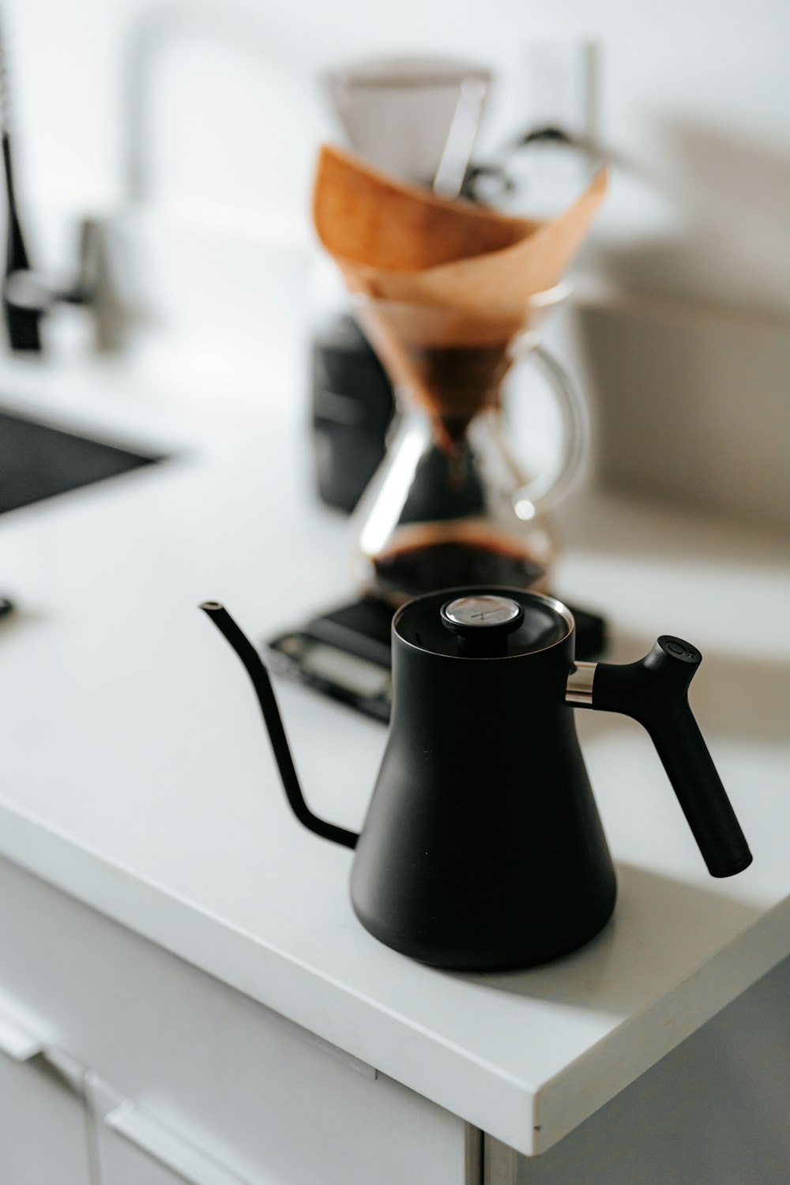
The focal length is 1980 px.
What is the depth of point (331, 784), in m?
1.131
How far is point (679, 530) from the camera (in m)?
1.487
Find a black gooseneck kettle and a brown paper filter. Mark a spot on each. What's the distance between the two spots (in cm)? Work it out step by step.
Black gooseneck kettle: at (503, 782), depth: about 95.5 cm
Brown paper filter: at (442, 277), depth: about 120.8 cm
Gap across the image: about 28.4 cm
Depth gap = 120.8 - 95.5 = 25.3 cm
Straight-line distance = sqrt(gap across the image^2 + depth gap^2) = sqrt(28.4^2 + 25.3^2) = 38.0 cm
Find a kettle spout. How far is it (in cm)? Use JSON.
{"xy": [274, 724], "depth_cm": 102.0}
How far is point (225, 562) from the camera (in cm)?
144.1
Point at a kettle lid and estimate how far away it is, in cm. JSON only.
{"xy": [482, 622], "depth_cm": 95.0}
